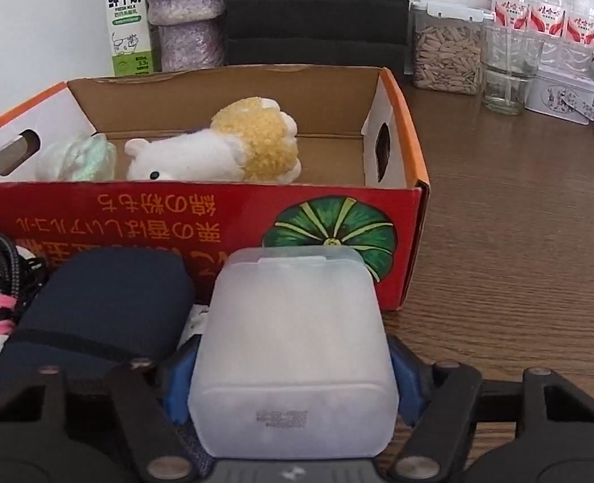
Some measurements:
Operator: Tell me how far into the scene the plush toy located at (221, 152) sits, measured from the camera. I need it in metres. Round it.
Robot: 0.26 meters
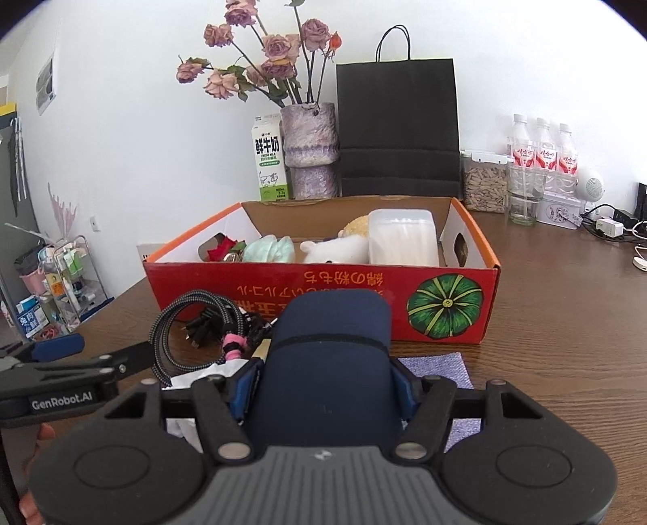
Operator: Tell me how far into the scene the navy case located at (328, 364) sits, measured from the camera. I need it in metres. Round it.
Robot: 0.11 meters
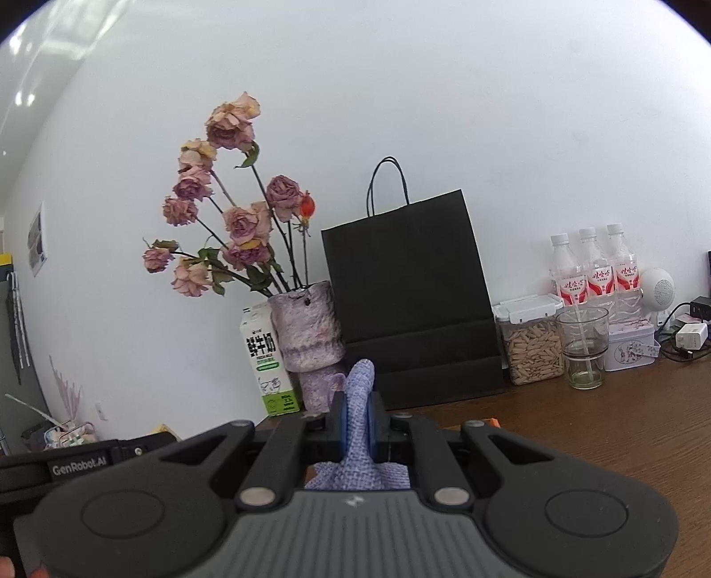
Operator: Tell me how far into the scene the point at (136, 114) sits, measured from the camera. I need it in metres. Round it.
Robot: 0.76 meters
